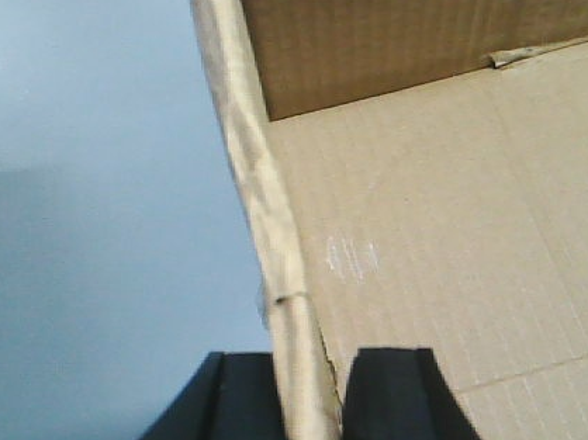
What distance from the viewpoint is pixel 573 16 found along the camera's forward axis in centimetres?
32.3

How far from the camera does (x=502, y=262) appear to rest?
0.295 metres

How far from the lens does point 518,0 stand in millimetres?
303

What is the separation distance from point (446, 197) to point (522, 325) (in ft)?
0.209

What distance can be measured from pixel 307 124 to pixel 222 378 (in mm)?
242

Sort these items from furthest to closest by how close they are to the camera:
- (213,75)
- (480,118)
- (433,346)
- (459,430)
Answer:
1. (480,118)
2. (433,346)
3. (213,75)
4. (459,430)

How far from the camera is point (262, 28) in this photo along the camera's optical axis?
276 millimetres

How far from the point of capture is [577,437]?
0.873 ft

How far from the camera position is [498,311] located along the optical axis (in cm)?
28.6

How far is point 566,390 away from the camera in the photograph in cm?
27.3

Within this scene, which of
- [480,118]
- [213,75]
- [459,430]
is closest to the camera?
[459,430]

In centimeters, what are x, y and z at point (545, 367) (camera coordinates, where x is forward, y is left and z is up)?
(27.7, -9.9, -5.8)

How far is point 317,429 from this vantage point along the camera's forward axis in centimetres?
8.9

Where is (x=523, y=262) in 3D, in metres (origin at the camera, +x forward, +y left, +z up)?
(0.295, -0.098, -0.018)

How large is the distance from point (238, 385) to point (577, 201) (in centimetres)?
24.8

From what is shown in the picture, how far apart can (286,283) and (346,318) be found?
0.180 m

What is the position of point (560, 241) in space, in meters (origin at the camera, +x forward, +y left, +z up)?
(0.298, -0.114, -0.009)

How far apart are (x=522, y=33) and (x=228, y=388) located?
0.277m

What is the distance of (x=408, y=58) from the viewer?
0.319 m

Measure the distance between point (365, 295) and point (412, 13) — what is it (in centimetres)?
12.2

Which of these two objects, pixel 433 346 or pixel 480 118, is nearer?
pixel 433 346

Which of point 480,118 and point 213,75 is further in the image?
point 480,118

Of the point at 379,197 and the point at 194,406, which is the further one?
the point at 379,197
